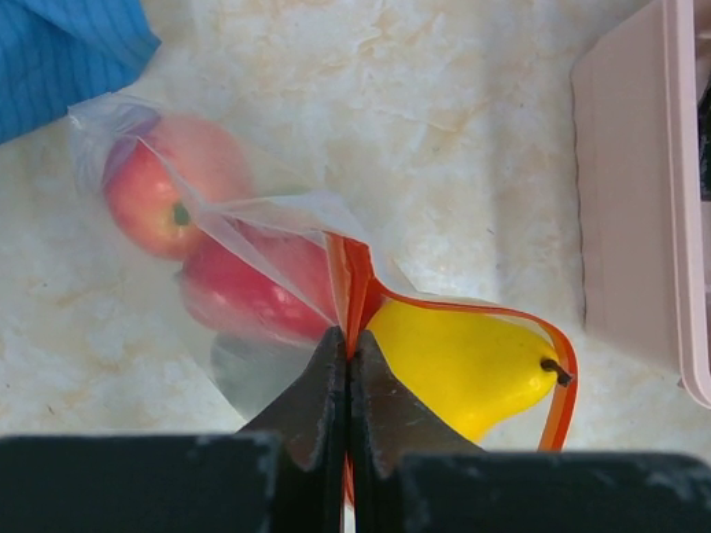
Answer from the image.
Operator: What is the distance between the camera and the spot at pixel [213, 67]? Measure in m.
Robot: About 0.405 metres from the camera.
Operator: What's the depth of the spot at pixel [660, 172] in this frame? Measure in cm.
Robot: I'd say 34.8 centimetres.
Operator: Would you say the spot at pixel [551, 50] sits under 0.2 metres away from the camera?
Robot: No.
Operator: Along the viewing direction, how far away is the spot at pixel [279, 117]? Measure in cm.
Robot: Roughly 41.6 centimetres from the viewpoint.
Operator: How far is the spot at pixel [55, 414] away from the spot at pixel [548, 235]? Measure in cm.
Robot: Straight line: 41.8 centimetres.
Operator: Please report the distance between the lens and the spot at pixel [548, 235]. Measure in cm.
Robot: Close to 46.6 centimetres.
